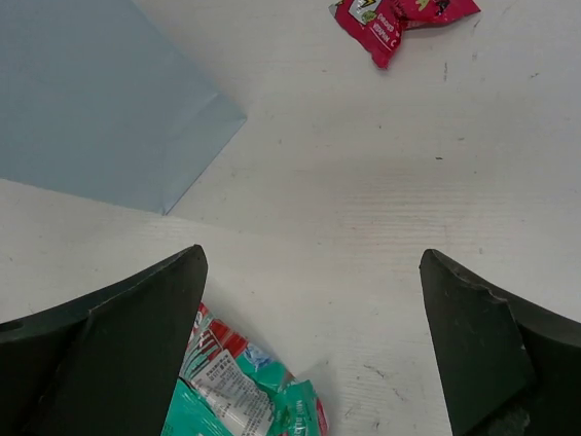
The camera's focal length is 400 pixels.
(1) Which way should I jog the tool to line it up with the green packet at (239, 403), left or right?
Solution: left
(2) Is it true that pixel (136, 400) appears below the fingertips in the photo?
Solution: yes
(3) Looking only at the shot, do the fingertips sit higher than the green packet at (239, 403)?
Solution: yes
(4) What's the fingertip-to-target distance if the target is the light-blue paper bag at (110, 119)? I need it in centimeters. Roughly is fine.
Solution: approximately 17cm
